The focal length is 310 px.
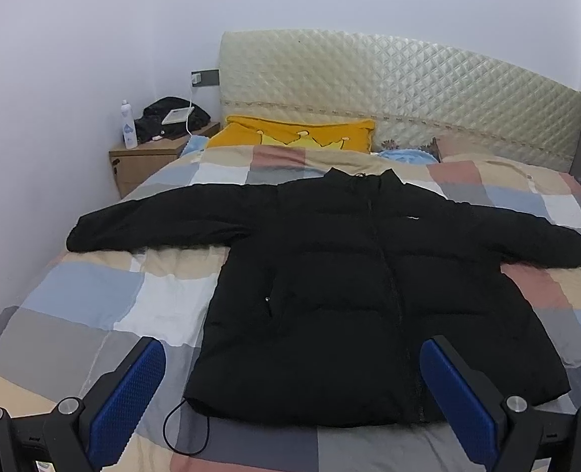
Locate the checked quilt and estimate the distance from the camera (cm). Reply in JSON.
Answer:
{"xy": [82, 295], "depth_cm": 51.4}

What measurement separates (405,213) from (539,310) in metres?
0.394

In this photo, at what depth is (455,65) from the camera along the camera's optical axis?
3.382ft

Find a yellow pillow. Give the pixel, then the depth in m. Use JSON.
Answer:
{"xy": [298, 136], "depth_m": 1.143}

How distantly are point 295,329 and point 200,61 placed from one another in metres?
1.492

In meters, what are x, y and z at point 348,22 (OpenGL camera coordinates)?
(0.250, 0.952, -1.115)

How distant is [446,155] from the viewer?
3.574 feet

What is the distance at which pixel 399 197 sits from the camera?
0.745 m

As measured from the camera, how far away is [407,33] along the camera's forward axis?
1.074 metres

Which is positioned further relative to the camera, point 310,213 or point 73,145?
point 73,145

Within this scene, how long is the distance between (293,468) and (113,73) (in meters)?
1.616

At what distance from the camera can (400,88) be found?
45.49 inches

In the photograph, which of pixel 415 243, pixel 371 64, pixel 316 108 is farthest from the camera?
pixel 316 108

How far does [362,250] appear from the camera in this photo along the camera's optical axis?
0.593 m

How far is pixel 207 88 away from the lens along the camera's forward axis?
1.461m

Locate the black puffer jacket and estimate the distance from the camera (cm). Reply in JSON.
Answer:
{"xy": [348, 295], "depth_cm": 48.0}

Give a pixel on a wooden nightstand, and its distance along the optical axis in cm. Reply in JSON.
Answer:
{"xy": [142, 163], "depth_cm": 126.6}

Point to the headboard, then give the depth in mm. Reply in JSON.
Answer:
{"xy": [398, 99], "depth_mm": 1178}

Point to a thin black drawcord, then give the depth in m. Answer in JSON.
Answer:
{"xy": [187, 430], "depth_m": 0.320}

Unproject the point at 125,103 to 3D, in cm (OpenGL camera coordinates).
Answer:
(-73.6, 60.0, -114.8)

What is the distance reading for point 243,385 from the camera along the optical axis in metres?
0.330

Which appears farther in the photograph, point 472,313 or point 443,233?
point 443,233

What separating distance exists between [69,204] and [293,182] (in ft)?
3.241
